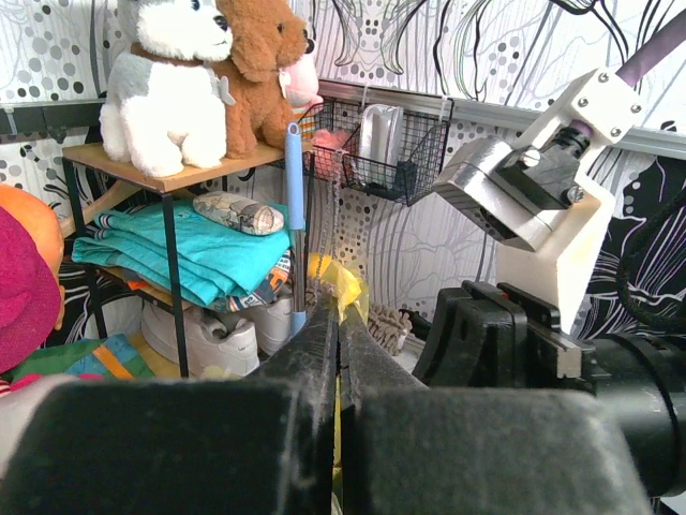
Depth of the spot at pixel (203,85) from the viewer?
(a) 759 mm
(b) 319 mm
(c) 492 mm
c
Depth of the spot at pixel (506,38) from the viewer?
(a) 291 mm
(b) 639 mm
b
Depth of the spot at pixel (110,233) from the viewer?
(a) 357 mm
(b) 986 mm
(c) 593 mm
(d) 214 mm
c
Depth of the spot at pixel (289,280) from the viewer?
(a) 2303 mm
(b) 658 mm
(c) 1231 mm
b
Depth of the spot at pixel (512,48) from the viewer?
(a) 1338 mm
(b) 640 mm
b
